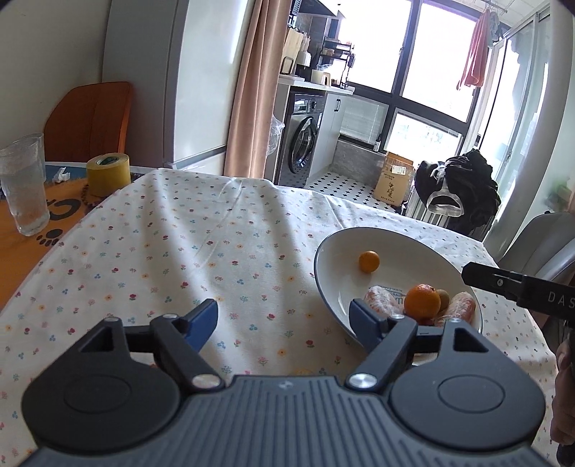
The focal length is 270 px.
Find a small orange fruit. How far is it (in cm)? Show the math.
Position in the image: (368, 261)
Opposite edges: (369, 250), (369, 273)
Size in the image = 273 - 250 = 23 px
Physical size: about 2.7 cm
Depth = focal length * physical size / size in the image = 270 * 2.7 / 23 = 31.7 cm
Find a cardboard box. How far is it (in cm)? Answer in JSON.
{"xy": [398, 169], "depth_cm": 221.7}
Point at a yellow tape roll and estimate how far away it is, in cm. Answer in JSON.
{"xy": [108, 171], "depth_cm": 34.5}
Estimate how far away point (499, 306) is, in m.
0.30
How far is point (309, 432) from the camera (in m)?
0.04
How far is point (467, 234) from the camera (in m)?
1.02
